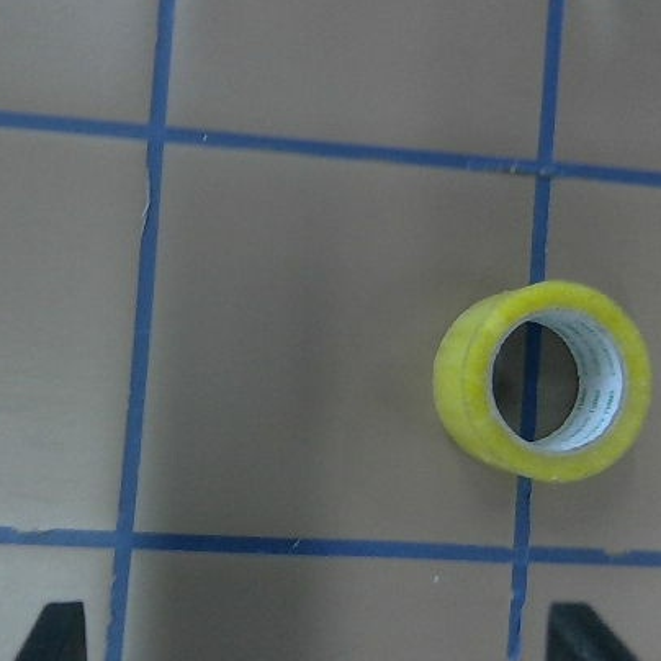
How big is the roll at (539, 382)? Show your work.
Real size ≈ 10.7 cm
Edges: (434, 382), (652, 382)
Size in pixels = 652 − 434 = 218 px
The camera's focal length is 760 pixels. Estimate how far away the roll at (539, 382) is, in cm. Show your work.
Distance = focal length × real size / size in pixels = 760 × 10.7 / 218 = 37.3 cm
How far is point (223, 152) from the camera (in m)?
0.38
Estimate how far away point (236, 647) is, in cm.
37.1
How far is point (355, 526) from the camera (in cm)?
38.1
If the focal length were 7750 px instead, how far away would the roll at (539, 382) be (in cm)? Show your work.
Distance = focal length × real size / size in pixels = 7750 × 10.7 / 218 = 380.4 cm
